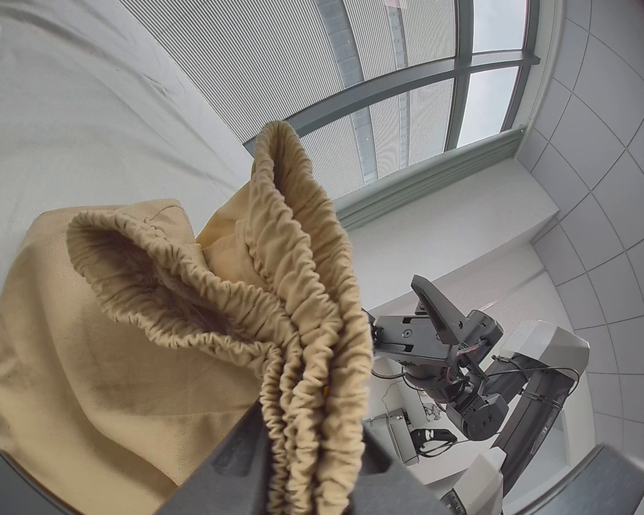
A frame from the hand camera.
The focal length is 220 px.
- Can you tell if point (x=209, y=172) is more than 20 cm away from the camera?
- yes
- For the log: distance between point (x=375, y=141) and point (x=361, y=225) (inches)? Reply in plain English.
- A straight line from point (x=375, y=141) to point (x=361, y=225) would be 31.4 in long.
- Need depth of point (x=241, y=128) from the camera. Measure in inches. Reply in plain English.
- Point (x=241, y=128) lies at roughly 44.9 in from the camera.
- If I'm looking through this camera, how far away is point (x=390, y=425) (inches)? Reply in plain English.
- The z-distance from the camera to point (x=390, y=425) is 66.3 in.
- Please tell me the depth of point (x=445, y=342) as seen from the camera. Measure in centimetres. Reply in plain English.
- Point (x=445, y=342) has a depth from the camera of 17.2 cm.
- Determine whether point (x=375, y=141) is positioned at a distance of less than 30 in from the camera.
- no
